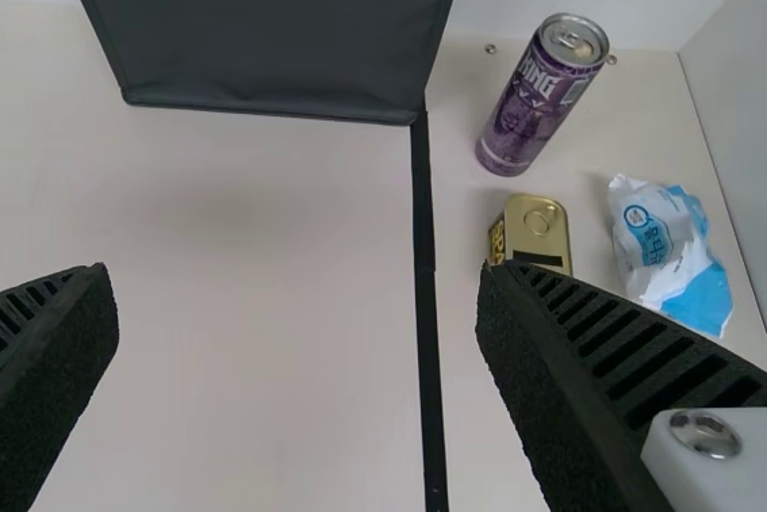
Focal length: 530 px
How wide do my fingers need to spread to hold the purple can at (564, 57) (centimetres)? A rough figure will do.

5 centimetres or so.

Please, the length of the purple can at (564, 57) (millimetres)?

I make the purple can at (564, 57) about 155 millimetres.

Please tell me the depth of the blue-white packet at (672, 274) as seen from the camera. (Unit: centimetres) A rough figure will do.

Around 42 centimetres.

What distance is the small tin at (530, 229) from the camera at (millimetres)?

About 449 millimetres.

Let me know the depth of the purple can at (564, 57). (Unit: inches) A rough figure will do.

It's about 15 inches away.

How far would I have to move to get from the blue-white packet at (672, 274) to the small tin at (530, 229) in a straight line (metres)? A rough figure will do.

The distance is about 0.11 metres.

